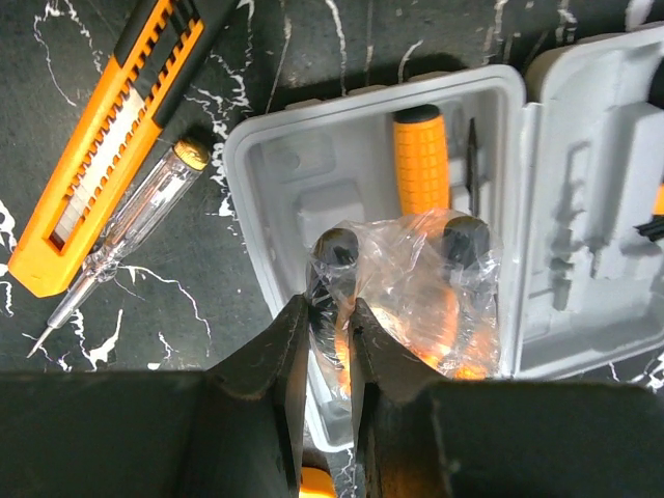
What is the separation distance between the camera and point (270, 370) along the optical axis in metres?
0.079

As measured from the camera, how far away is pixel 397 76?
168mm

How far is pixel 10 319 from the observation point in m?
0.180

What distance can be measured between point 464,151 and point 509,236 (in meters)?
0.048

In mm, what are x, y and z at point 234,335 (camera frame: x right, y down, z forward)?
(-52, 44, 214)

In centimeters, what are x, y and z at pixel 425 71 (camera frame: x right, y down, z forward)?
(3.9, -7.7, 17.0)

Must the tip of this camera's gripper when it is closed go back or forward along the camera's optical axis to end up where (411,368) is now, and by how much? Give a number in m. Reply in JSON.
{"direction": "back", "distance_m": 0.068}

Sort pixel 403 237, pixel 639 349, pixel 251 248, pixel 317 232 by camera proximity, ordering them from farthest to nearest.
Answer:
pixel 639 349, pixel 317 232, pixel 251 248, pixel 403 237

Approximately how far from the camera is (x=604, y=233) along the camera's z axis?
0.221 metres

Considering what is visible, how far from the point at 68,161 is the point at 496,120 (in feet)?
0.544

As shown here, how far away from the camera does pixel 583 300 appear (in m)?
0.238

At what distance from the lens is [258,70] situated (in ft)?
0.508

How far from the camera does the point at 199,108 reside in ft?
0.513

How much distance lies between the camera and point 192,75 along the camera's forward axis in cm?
13.9

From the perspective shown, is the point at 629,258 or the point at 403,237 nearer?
the point at 403,237

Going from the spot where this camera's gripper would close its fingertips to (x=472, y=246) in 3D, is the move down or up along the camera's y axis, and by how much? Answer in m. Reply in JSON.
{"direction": "up", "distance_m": 0.022}

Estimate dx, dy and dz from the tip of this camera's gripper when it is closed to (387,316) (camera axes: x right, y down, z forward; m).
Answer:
(0.022, 0.004, -0.001)

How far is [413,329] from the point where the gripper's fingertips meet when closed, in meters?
0.033

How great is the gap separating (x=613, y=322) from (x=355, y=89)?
0.812 ft

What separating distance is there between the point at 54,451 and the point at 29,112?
0.159m

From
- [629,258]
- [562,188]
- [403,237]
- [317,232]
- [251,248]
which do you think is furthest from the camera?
[629,258]

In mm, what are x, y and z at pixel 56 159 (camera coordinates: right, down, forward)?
(-106, -36, 154)

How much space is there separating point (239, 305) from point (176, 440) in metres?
0.174

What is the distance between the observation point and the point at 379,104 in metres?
0.152

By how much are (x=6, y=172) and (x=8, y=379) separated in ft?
0.520

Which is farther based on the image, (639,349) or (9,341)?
(639,349)
